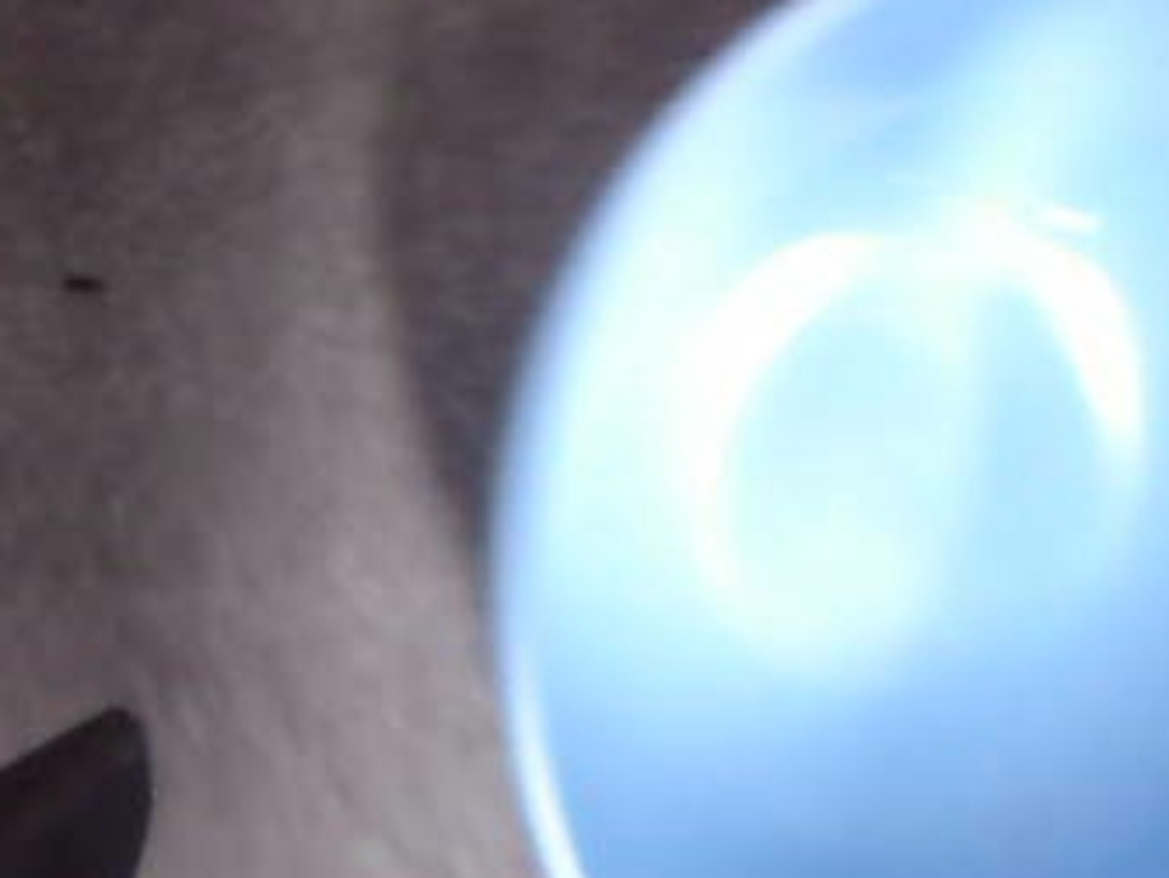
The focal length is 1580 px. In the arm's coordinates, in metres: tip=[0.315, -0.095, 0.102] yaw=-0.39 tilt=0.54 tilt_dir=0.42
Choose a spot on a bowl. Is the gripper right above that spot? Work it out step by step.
Bowl: at (1048, 543)
Spot straight below the gripper: (507, 617)
Error right in the picture: about 0.078 m
Error up in the picture: about 0.006 m
Picture right, in the arm's axes = (cos(yaw), sin(yaw)) = (cos(-0.39), sin(-0.39)) = (0.925, -0.380)
Picture up, in the arm's axes = (-sin(yaw), cos(yaw)) = (0.380, 0.925)
Move = error right * picture right + error up * picture up = 0.078 * (0.925, -0.380) + 0.006 * (0.380, 0.925) = (0.074, -0.024) m
Goal = tip + move = (0.315, -0.095) + (0.074, -0.024) = (0.389, -0.119) m
Distance to move = sqrt(0.074^2 + (-0.024)^2) = 0.078 m
Lined up (within 0.02 m)? 0.078 >= 0.02, so no
